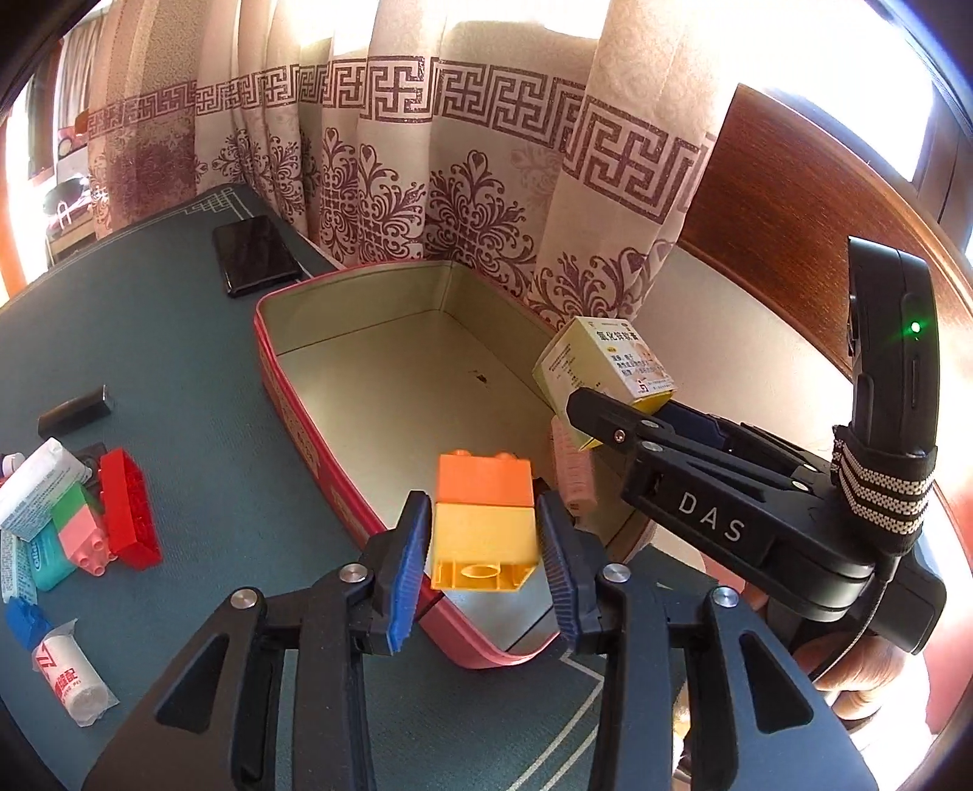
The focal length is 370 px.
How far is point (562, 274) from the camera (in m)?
0.226
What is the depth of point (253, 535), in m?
0.169
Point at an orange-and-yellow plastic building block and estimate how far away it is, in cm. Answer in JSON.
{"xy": [484, 533], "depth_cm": 9.7}
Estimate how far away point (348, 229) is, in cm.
32.4
